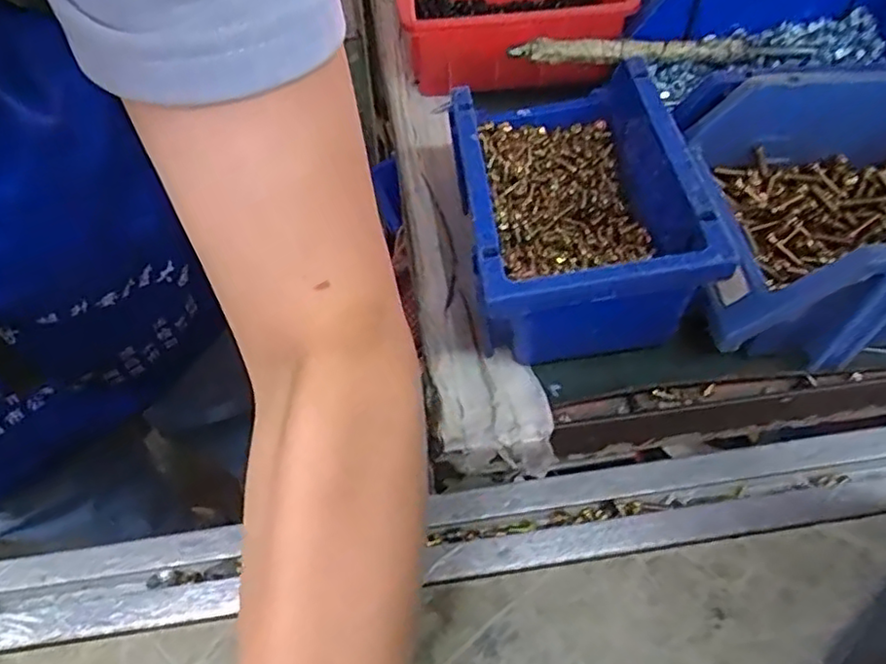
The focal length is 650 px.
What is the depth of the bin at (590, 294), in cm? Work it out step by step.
Edge pixels: (616, 67), (661, 343)
Actual size ≈ 13.9 cm
Apparent size = √((661 - 616)² + (343 - 67)²) = 280 px
Depth = focal length · actual size / apparent size = 650 · 13.9 / 280 = 32.3 cm
